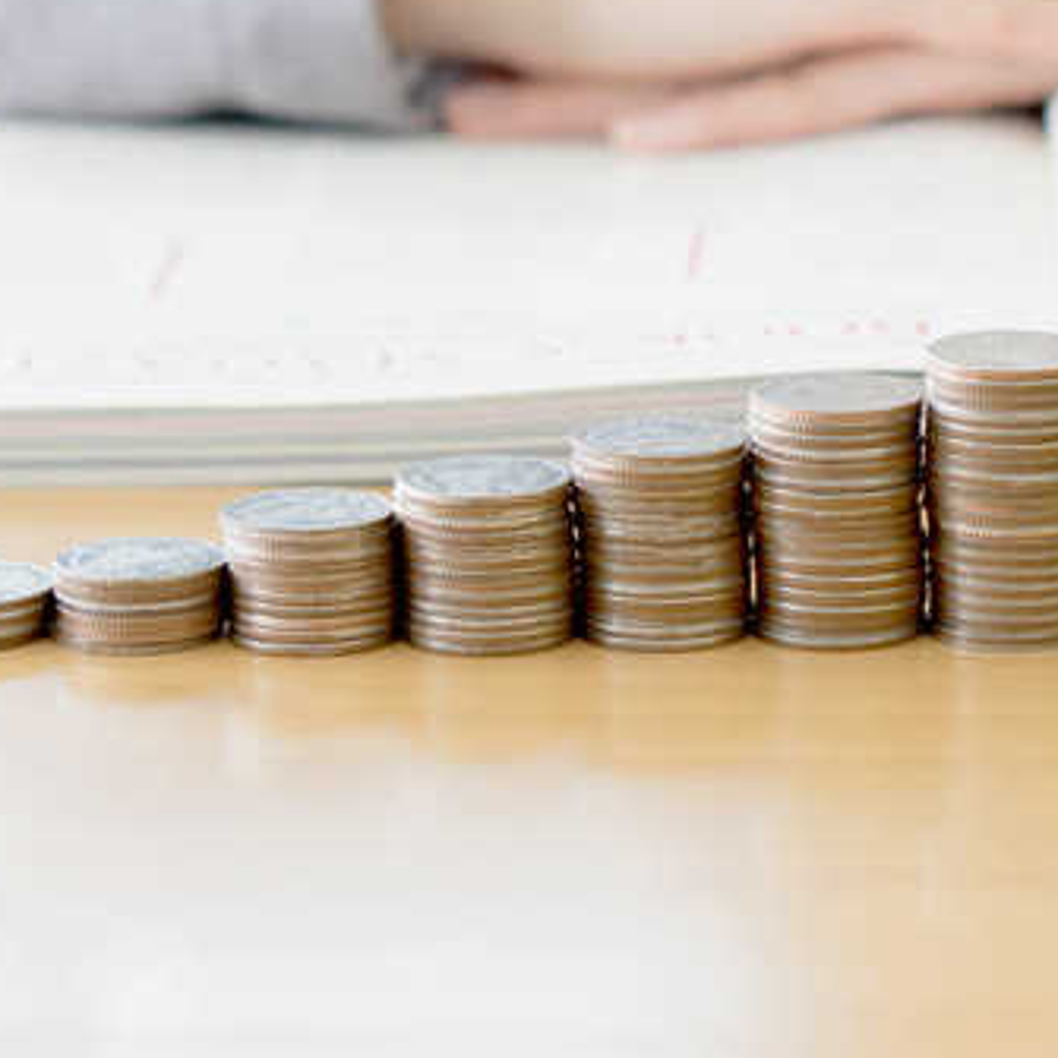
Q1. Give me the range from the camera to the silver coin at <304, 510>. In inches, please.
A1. 20.7 in

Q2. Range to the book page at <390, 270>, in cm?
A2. 63.5 cm

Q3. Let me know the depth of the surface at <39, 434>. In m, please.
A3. 0.572 m

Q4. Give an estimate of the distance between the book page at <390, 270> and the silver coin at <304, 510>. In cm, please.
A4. 11.2 cm

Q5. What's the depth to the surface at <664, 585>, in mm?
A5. 521 mm

